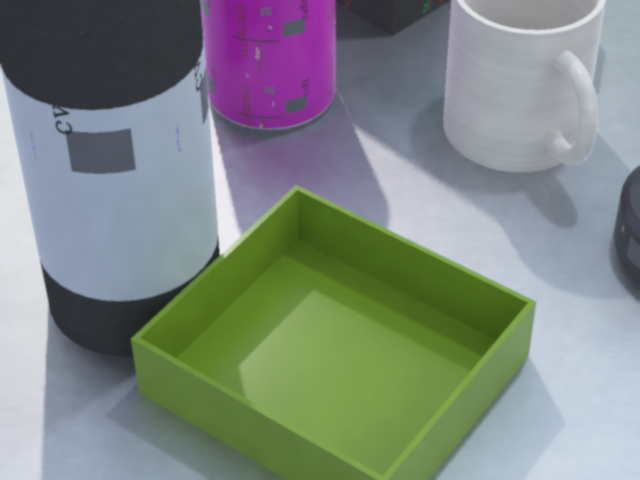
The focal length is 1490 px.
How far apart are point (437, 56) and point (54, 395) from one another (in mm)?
324

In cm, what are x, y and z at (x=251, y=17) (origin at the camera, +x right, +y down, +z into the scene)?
(-3.6, -11.7, 78.0)

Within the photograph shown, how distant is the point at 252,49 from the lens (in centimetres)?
79.4

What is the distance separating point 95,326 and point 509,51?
9.86 inches

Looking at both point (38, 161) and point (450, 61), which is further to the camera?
point (450, 61)

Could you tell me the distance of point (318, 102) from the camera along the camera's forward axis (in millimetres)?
835

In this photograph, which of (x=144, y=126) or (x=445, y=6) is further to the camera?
(x=445, y=6)

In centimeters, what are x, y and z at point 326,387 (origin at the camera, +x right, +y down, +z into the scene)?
(0.3, 7.0, 70.2)

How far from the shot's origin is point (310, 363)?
0.712 meters

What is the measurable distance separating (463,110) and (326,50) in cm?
8.3

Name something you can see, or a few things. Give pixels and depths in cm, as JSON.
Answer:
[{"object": "tray", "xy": [334, 347], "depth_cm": 71.9}]

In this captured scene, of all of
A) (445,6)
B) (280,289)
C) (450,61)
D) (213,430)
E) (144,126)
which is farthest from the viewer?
(445,6)

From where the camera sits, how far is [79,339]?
0.721 m

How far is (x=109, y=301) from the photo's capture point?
2.272ft

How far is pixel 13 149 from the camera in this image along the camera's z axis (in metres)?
0.829

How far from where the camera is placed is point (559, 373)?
2.331 ft

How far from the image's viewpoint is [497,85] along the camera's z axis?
77.5cm

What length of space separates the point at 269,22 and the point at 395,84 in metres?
0.114
